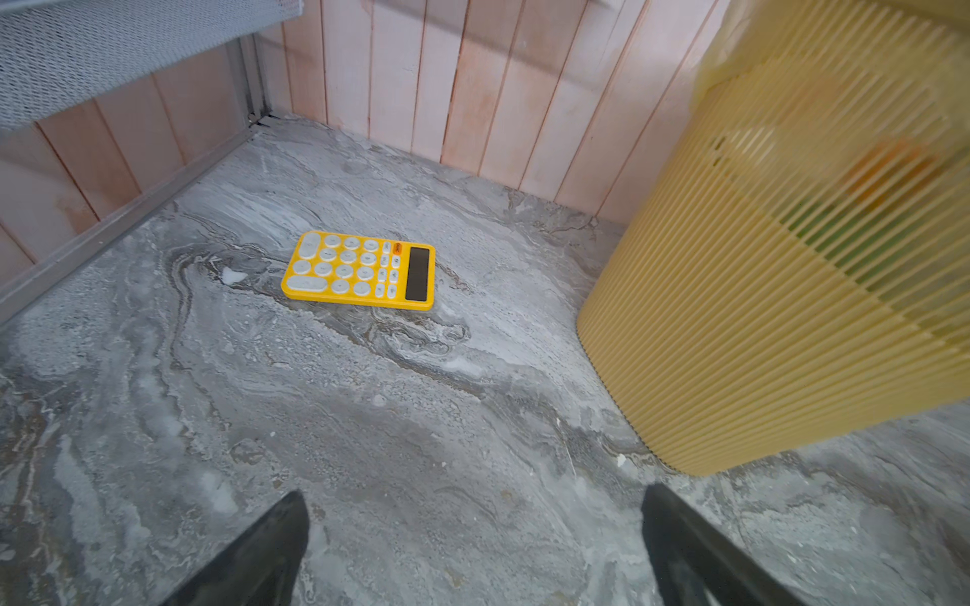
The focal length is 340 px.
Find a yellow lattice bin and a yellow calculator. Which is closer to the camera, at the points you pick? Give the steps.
Yellow lattice bin: pixel (773, 324), depth ~ 20.0 cm
Yellow calculator: pixel (355, 270), depth ~ 33.4 cm
Comparison: 20.0 < 33.4
Answer: yellow lattice bin
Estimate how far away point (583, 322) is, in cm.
36.1
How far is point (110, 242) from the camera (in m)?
0.302
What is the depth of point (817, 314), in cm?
18.2
